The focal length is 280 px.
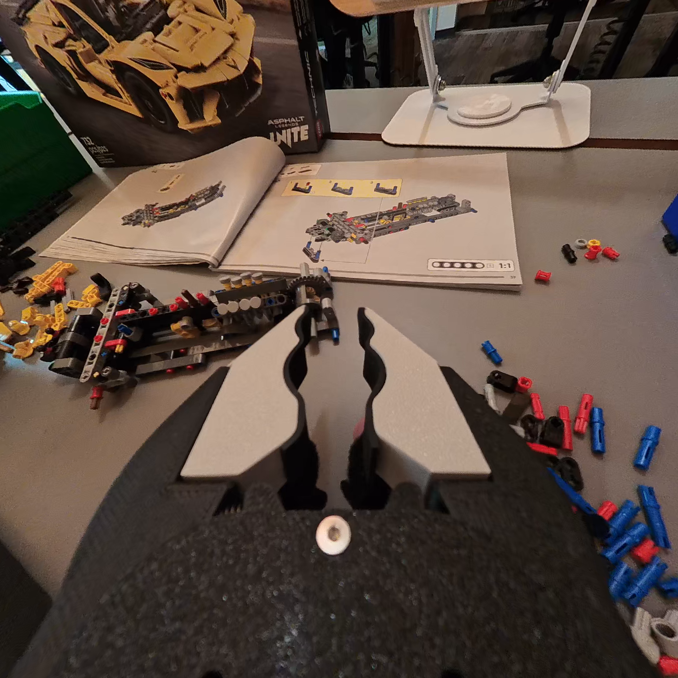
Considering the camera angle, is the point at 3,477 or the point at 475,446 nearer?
the point at 475,446

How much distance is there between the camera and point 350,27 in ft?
4.755

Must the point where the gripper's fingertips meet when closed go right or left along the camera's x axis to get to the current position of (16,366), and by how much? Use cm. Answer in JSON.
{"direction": "left", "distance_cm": 28.4}

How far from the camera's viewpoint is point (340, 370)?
19.8 cm

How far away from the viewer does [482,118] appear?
346mm

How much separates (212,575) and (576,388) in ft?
0.656

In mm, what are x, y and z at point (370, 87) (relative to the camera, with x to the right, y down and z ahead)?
(239, -1923, 2171)

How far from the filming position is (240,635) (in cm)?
3.9

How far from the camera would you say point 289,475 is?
0.240 feet

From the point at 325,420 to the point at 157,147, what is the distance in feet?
1.602

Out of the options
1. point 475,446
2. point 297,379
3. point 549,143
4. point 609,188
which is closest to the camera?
point 475,446

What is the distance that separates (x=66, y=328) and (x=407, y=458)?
287mm

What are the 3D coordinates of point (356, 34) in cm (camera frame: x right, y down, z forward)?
(9.5, -161.7, 151.0)

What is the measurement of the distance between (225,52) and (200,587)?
45.9cm

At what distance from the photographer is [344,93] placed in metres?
0.484

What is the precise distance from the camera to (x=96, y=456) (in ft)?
0.628

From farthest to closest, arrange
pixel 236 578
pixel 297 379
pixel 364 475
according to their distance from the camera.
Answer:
pixel 364 475, pixel 297 379, pixel 236 578

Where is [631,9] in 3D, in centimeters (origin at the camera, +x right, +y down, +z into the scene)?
(110.5, -124.4, 107.5)

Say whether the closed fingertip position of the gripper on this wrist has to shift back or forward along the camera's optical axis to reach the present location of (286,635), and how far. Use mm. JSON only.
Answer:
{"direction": "back", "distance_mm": 113}

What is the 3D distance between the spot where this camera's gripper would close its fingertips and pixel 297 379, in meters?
0.058

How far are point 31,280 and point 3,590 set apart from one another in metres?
0.314

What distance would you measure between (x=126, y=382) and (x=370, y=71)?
3.008 metres

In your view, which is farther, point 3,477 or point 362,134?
point 362,134

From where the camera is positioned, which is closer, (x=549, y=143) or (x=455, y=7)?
(x=549, y=143)

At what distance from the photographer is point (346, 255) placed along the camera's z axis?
10.14 inches

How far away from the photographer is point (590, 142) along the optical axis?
0.297 metres

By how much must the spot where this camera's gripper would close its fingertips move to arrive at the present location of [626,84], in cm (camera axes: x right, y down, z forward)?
(35.3, -29.8, 19.7)
